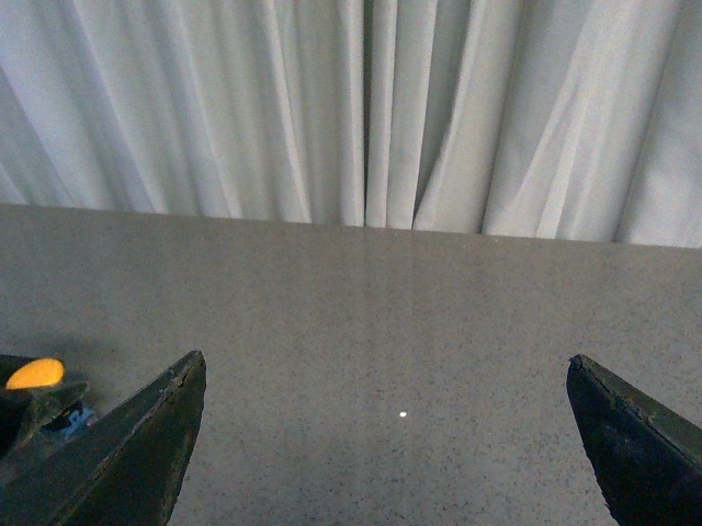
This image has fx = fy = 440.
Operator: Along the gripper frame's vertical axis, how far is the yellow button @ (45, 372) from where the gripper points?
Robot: Down: 16.5 cm
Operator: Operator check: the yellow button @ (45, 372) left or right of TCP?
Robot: Left
